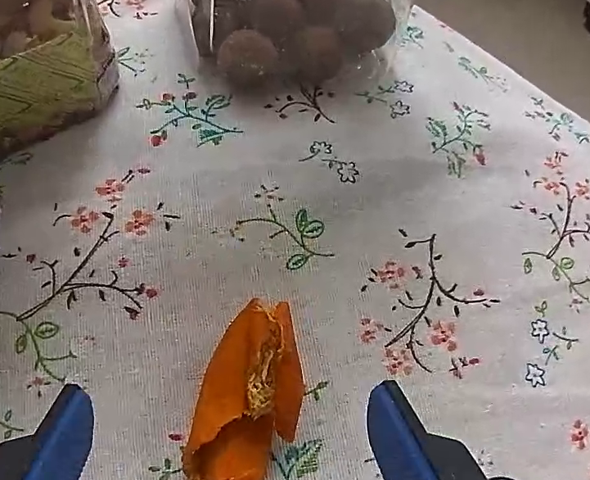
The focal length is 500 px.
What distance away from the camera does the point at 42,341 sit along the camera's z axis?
143 millimetres

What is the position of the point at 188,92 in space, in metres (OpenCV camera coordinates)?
(-0.043, -0.062, 0.202)

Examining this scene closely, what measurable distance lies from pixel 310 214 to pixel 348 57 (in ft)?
0.262

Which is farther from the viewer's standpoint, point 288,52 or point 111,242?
point 288,52

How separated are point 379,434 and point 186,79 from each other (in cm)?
16.3

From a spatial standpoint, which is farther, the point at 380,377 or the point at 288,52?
the point at 288,52

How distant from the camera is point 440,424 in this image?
151 millimetres

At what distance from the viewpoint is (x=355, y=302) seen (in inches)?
6.59

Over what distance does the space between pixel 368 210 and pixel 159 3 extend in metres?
0.154

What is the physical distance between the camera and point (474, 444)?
14.9 centimetres

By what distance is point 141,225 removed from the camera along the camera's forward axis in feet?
0.549

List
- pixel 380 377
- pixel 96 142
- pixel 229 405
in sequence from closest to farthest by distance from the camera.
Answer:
1. pixel 229 405
2. pixel 380 377
3. pixel 96 142

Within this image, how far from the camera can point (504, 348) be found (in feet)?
0.550

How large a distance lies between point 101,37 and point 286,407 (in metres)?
0.150

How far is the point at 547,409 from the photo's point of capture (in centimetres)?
15.9

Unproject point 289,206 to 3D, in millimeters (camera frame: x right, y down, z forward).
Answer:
(-2, -12, 181)

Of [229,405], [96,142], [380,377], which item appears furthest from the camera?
[96,142]

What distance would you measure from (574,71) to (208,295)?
836mm

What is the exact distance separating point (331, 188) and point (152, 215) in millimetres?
66

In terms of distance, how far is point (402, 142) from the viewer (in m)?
0.204

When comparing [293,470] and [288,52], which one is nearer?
[293,470]

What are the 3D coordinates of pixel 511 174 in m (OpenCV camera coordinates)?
(0.098, -0.030, 0.213)

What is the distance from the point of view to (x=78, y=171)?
0.576 ft
